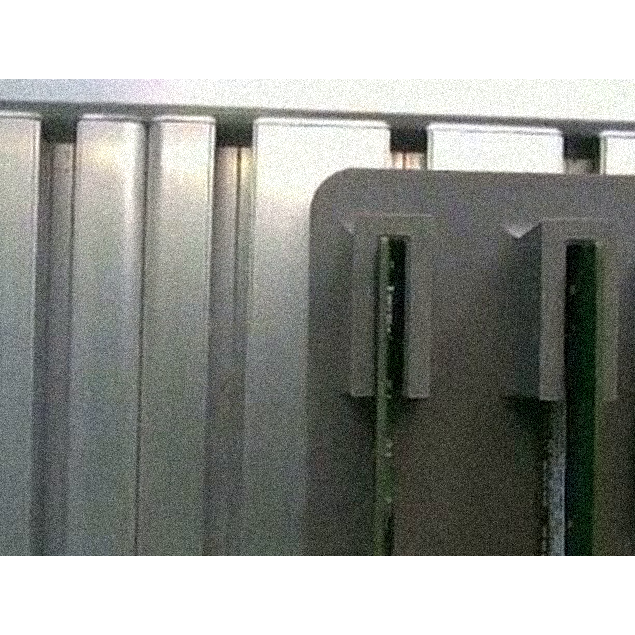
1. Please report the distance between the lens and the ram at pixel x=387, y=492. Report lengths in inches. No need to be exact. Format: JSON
{"value_in": 6}
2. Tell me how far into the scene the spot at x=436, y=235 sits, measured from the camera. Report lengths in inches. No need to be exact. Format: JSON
{"value_in": 7}
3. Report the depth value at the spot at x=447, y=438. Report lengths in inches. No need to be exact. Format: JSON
{"value_in": 7}
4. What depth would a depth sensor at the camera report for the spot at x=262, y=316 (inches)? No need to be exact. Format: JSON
{"value_in": 7}
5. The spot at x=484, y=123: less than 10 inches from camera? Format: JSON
{"value": true}
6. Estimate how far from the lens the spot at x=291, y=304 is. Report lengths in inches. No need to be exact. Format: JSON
{"value_in": 7}
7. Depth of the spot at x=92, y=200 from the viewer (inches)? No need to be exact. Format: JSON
{"value_in": 7}
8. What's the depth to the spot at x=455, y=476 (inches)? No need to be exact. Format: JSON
{"value_in": 7}
